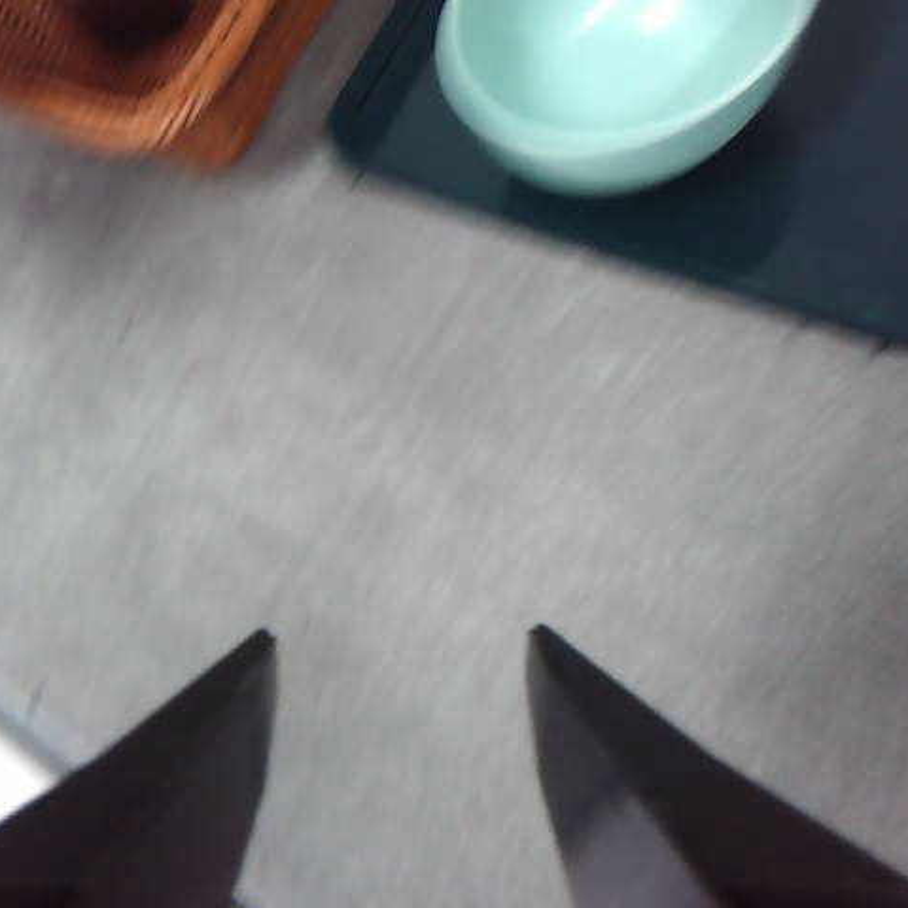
- Give me the side offset to the black tray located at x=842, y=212, measured from the fingertips. Answer in cm.
- Right 15.1 cm
- left or right for the teal bowl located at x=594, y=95
- Right
- fingertips to the black tray, forward component along the gripper's pointing direction only? Answer in cm.
- 19.6 cm
- Along the approach direction, how far must the gripper still advance to reach the teal bowl? Answer in cm.
- 25.9 cm
